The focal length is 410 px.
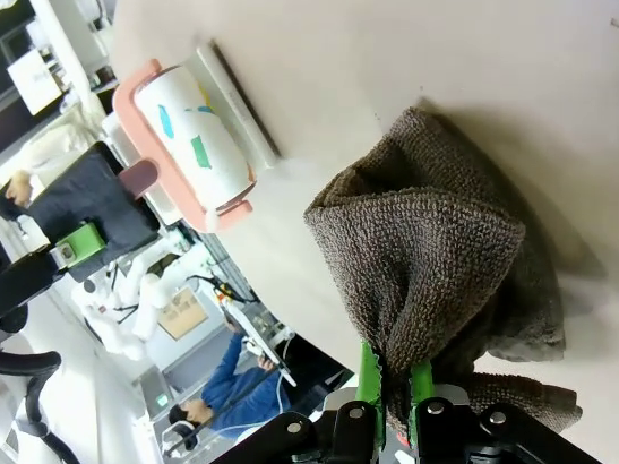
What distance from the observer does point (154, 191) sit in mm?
302

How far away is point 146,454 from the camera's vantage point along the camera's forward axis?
372.4 cm

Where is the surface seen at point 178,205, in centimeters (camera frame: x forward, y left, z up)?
(29.5, 9.7, 2.0)

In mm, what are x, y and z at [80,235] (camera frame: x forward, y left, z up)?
(277, 171, -2)

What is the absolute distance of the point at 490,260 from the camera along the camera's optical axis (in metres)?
0.117

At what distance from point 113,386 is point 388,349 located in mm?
5278

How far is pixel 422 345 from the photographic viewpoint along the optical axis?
0.392 feet

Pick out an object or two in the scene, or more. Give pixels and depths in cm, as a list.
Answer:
- cloth (431,245): 11.8 cm
- table (410,41): 14.5 cm

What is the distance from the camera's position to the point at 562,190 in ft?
0.417

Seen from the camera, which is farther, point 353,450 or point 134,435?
point 134,435

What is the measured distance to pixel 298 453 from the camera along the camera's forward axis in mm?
88

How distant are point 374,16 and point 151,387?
5807mm

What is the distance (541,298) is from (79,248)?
296 mm

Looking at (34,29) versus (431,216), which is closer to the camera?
(431,216)

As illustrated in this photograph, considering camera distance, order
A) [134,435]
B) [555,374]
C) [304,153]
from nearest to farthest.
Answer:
[555,374]
[304,153]
[134,435]

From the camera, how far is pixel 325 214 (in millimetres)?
135

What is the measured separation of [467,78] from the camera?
0.444ft

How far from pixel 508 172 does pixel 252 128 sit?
19.6 cm
